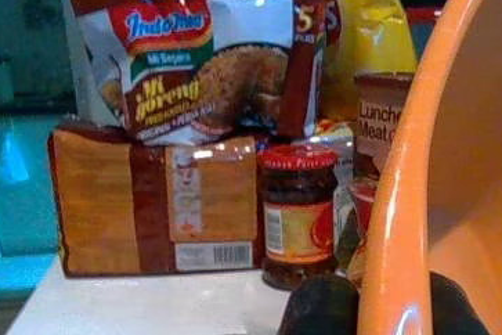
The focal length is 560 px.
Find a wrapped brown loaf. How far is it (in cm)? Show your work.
Position in the image: (151, 206)
Opposite edges: (56, 201), (258, 194)
Apparent span = sqrt((258 - 56)^2 + (201 - 194)^2) = 202 px
Actual span: about 15.8 cm
Distance = focal length * actual span / apparent span = 560 * 15.8 / 202 = 43.8 cm
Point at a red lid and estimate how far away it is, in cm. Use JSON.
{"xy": [298, 158], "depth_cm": 42.0}
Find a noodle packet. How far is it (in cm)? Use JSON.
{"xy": [208, 39], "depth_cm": 41.6}
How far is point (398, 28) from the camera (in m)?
0.461
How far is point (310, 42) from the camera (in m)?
0.432
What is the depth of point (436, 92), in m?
0.079
